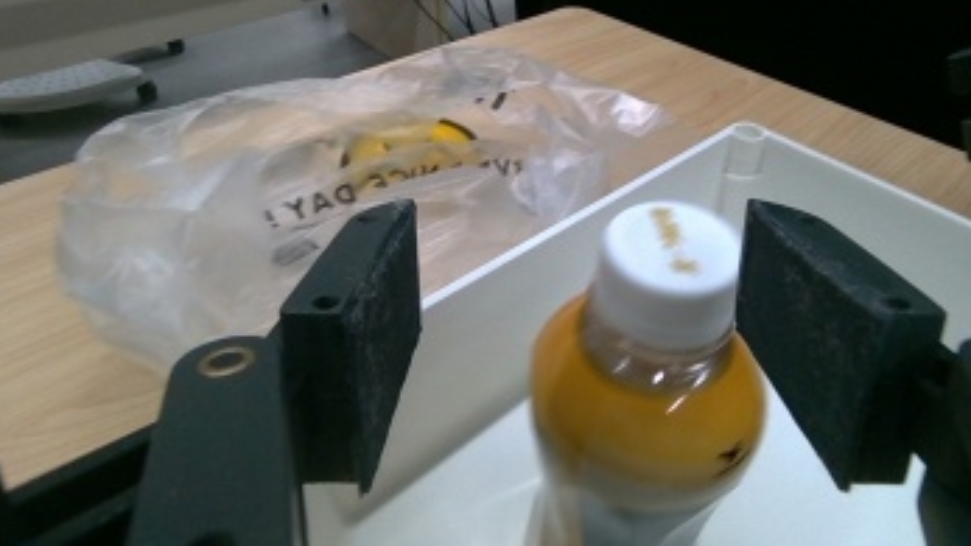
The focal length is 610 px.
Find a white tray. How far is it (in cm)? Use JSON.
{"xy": [451, 497], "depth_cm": 24.9}
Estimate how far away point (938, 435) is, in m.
0.07
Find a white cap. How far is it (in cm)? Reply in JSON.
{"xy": [664, 281], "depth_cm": 12.2}
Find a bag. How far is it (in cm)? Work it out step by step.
Position in the image: (225, 180)
Edge pixels: (59, 270), (630, 98)
Size in the image = √((630 - 59)² + (270 - 98)²) = 596 px
Real size ≈ 30.0 cm
Depth = focal length · real size / size in the image = 610 · 30.0 / 596 = 30.7 cm
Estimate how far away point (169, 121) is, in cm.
33.5
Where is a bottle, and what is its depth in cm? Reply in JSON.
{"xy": [647, 393], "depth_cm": 13.5}
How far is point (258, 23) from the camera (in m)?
2.21
